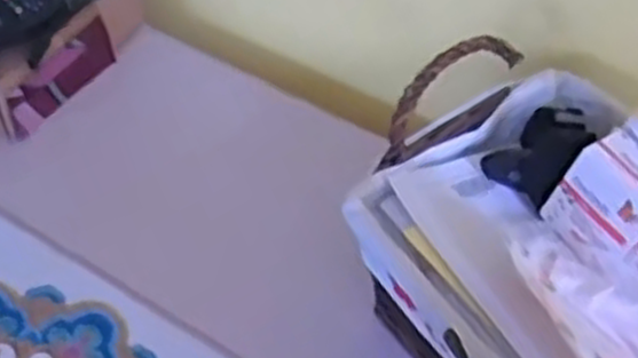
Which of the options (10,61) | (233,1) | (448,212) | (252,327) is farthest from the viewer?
(233,1)

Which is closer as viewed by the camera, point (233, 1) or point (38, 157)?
point (38, 157)

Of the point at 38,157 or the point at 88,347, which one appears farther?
the point at 38,157

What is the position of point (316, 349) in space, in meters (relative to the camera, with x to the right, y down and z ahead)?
(-0.002, 0.132, 0.704)

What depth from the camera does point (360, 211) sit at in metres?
0.64

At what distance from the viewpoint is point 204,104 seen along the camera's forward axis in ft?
2.72

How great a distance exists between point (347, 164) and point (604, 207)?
23.0 centimetres

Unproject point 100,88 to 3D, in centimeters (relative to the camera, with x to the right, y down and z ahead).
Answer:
(-21.8, -9.0, 87.9)

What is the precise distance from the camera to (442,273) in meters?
0.62

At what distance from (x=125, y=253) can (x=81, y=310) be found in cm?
6.0

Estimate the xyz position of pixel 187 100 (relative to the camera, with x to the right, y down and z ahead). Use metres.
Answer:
(-0.124, -0.074, 0.834)

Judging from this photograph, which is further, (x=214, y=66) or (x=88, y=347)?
(x=214, y=66)

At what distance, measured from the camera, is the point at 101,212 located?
779mm

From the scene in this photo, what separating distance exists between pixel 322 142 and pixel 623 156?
275mm

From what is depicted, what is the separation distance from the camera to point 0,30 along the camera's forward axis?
0.81 meters

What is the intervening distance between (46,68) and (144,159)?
5.33 inches

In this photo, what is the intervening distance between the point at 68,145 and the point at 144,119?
0.249 ft

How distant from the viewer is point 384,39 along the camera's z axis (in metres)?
0.92

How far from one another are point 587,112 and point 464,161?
106mm

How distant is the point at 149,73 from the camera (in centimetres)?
87.5

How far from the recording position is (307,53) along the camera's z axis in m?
0.97

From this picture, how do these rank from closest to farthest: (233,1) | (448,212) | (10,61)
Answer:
(448,212) < (10,61) < (233,1)

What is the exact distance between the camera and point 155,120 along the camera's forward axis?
32.43 inches
